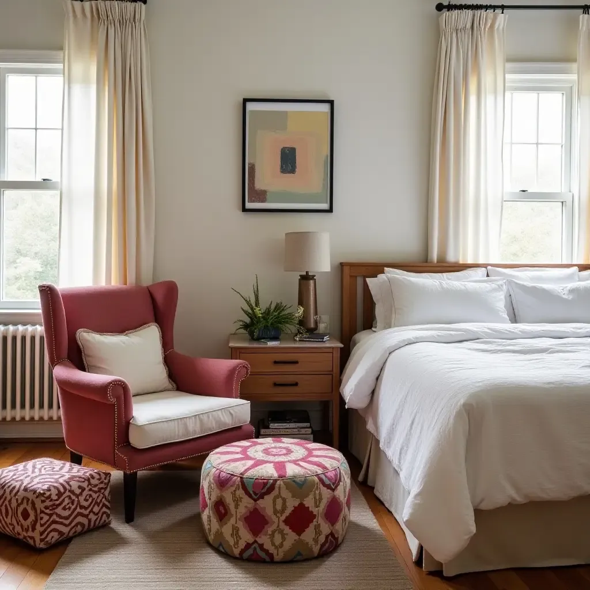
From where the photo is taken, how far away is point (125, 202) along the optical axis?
3617mm

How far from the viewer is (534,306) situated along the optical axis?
3.37m

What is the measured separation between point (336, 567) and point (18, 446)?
228 centimetres

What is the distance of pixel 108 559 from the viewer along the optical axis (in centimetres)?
221

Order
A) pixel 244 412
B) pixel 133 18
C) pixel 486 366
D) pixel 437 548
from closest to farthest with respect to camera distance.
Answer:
pixel 437 548
pixel 486 366
pixel 244 412
pixel 133 18

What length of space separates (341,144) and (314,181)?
0.29m

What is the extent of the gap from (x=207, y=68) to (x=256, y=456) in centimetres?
245

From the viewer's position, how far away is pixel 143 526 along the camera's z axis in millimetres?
2486

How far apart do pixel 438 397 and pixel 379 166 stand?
2.07 meters

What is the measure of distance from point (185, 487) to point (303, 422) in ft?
2.71

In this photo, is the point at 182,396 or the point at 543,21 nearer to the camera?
the point at 182,396

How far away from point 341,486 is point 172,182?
87.1 inches

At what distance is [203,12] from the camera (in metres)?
3.69

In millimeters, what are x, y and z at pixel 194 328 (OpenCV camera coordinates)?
(-619, 204, 3770)

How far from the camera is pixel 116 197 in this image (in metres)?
3.62

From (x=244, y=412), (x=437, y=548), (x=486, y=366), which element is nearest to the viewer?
(x=437, y=548)

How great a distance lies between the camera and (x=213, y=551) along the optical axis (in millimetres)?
2262

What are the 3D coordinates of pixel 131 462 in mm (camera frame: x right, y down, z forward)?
(-667, 681, 2492)

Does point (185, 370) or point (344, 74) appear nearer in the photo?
point (185, 370)

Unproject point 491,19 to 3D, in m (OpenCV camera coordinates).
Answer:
(1.19, -1.67, 3.73)

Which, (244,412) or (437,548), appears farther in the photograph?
(244,412)

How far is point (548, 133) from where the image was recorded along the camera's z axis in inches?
156

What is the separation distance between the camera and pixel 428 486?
1.90 metres
